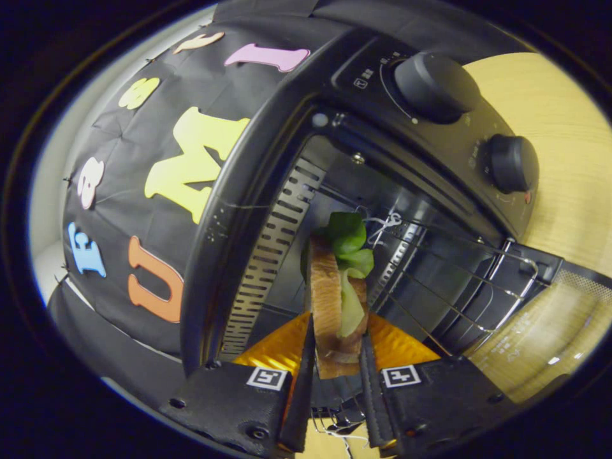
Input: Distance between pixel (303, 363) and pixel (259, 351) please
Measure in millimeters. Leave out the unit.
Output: 24
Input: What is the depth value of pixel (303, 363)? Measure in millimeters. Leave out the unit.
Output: 80
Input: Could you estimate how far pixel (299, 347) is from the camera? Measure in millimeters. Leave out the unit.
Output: 94
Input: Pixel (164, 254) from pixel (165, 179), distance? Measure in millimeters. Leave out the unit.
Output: 232
